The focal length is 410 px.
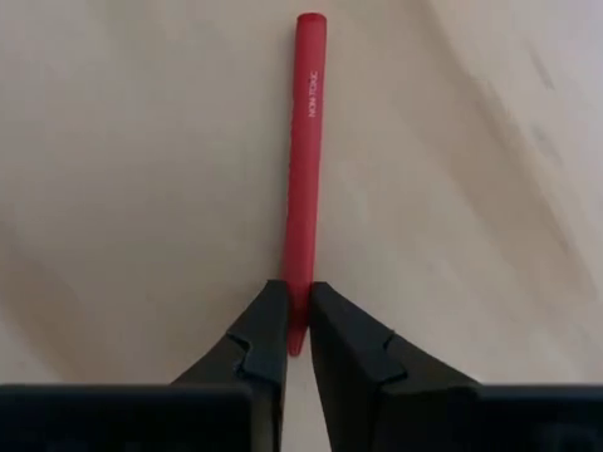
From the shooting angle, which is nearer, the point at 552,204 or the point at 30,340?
the point at 30,340

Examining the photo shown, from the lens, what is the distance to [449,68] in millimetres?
107

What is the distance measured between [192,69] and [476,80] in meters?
0.072

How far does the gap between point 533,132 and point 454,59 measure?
3.0 cm

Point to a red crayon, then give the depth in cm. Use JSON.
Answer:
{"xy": [307, 151], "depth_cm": 9.5}

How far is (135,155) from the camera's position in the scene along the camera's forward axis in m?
0.089

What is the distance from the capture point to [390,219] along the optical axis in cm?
10.6

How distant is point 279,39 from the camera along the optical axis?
9.5 cm

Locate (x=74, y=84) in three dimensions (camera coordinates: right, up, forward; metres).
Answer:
(-0.049, 0.031, 0.084)

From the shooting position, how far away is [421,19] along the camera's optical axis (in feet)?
0.339

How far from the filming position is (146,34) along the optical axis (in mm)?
87

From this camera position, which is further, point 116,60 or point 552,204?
point 552,204

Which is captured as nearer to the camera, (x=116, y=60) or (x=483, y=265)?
(x=116, y=60)

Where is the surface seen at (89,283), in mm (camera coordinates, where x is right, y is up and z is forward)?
(-48, -13, 89)

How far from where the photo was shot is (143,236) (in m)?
0.091

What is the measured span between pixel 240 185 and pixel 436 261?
2.20 inches

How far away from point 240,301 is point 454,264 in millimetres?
58

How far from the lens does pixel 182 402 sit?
3.3 cm
